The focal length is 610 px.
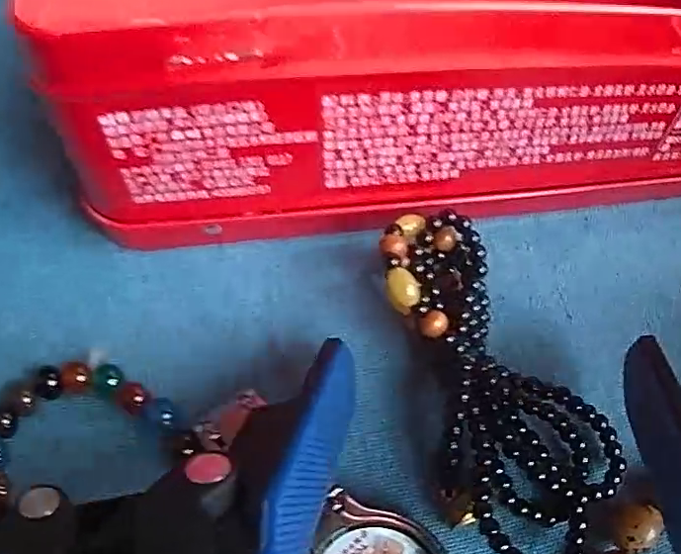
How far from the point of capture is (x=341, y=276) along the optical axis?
0.145m

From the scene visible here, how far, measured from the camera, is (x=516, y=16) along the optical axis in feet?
0.306

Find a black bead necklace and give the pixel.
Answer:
[520, 439]

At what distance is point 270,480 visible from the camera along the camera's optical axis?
0.084 meters

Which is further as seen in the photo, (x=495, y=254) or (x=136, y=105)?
(x=495, y=254)

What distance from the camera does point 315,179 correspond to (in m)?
0.129

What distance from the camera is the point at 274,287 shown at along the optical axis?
144mm

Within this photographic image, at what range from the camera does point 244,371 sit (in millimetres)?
135

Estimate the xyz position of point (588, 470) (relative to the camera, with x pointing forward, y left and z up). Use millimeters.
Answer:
(116, -49, -42)

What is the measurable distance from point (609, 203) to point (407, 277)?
0.069 m

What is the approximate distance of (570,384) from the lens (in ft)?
0.429

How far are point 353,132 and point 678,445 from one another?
0.268 feet

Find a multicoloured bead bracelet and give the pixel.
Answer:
(75, 410)

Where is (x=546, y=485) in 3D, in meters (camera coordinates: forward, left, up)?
(0.114, -0.039, -0.044)

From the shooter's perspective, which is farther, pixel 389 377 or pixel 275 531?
pixel 389 377

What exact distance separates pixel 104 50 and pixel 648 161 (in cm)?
12.6

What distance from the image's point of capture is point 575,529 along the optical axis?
0.360 feet

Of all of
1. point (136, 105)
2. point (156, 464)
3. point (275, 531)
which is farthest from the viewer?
point (156, 464)

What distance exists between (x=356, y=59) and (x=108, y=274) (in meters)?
0.085
